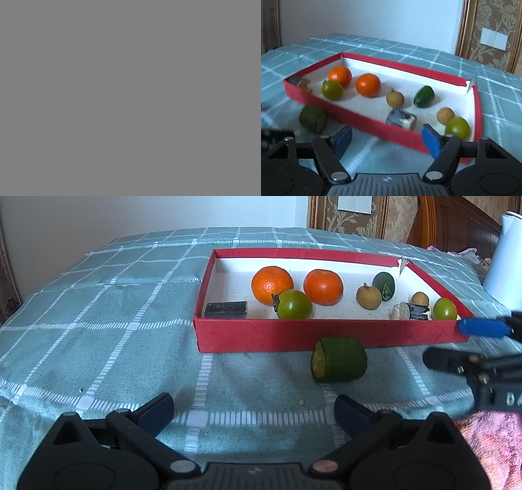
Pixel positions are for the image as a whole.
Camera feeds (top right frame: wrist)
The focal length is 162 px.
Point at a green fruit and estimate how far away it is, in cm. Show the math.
Location: (424, 96)
Edge pixels: (417, 107), (431, 87)
Size in the image = √((431 − 417)² + (107 − 87)²) = 24 px
True size ≈ 4.0 cm
Distance = focal length × true size / size in the image = 162 × 4.0 / 24 = 27.0 cm
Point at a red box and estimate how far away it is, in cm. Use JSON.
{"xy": [354, 116], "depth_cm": 18.8}
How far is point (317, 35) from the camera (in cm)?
95.9
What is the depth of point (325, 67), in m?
0.34
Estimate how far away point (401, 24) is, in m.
0.85
